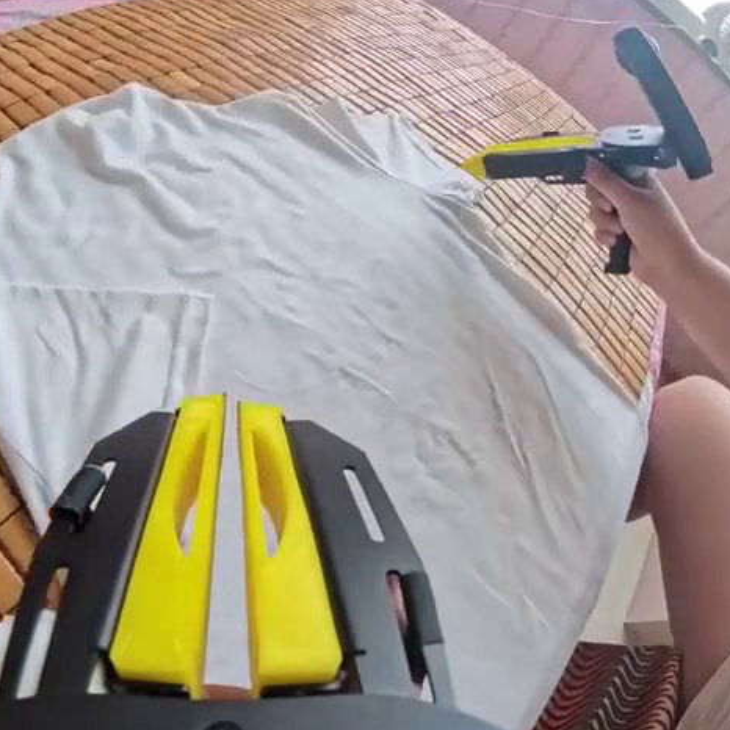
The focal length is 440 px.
- the surface at (437, 346) z distance from camera (mm): 359
- the surface at (207, 63) depth (from camera) (mm): 444
- range to the surface at (361, 721) (mm): 47
